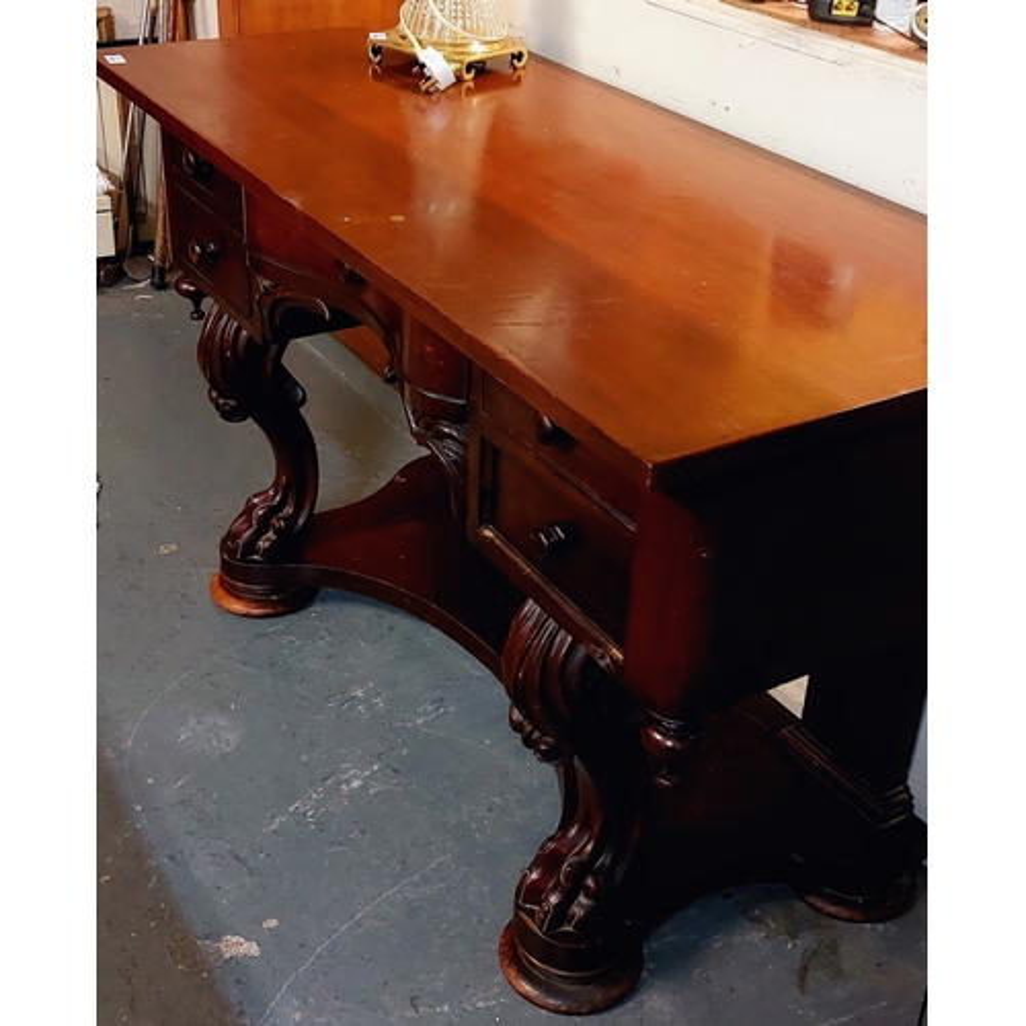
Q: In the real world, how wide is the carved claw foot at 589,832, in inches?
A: 5.1 in
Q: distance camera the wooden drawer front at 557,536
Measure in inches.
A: Somewhere near 85.3 in.
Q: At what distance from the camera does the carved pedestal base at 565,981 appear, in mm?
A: Roughly 2537 mm from the viewpoint.
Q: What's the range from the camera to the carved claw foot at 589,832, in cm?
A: Close to 250.7 cm.
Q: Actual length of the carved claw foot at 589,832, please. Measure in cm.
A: I'd say 52.4 cm.
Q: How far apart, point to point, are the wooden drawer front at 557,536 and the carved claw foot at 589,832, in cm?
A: Estimated: 51.2 cm.
